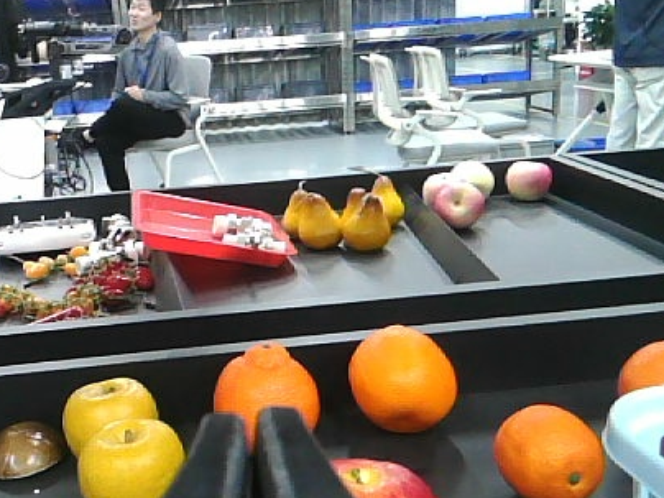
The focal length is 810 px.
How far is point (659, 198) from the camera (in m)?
1.228
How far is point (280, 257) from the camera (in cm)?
120.6
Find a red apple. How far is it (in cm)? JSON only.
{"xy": [459, 202], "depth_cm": 133.9}
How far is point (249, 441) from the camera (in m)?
0.109
